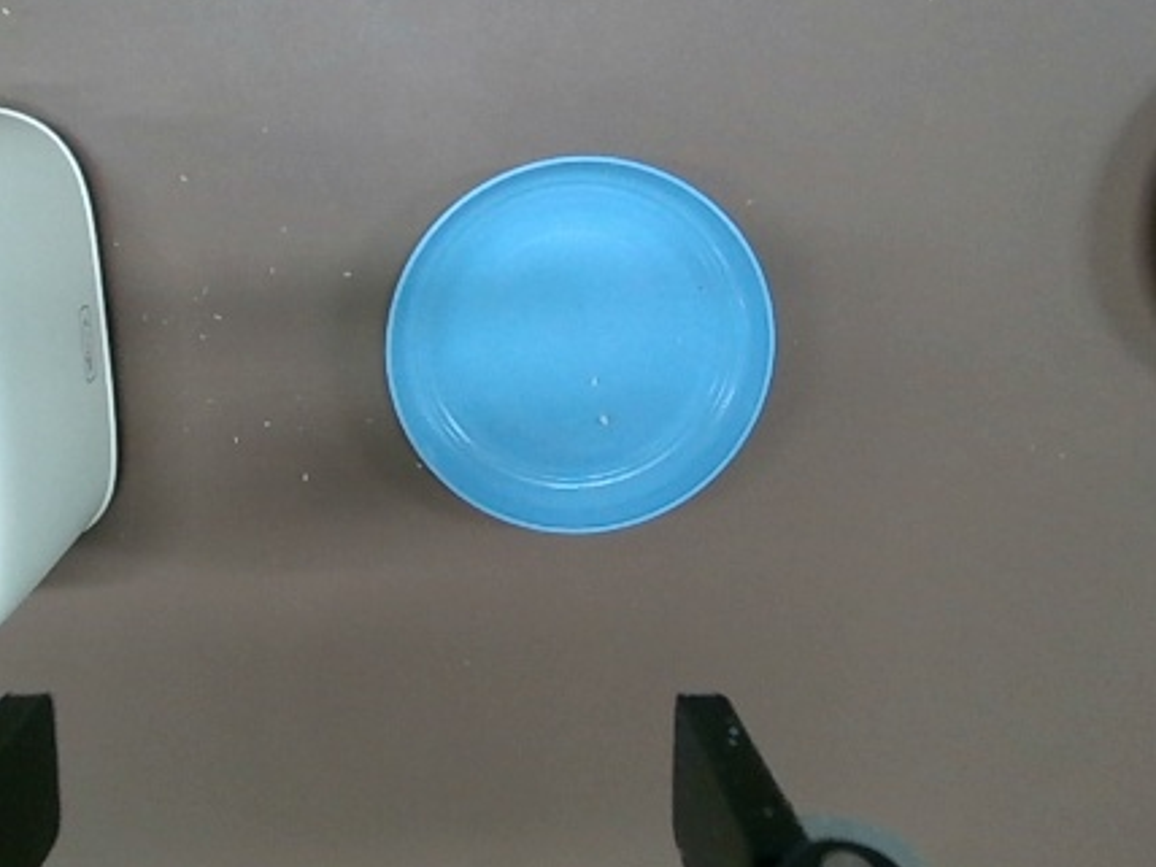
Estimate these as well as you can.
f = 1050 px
**Can you estimate how wide the blue plate actually is in cm? Leave out the unit.**
19.8

**How much distance separates the camera from the blue plate in cm? Leave out the unit.**
55.1

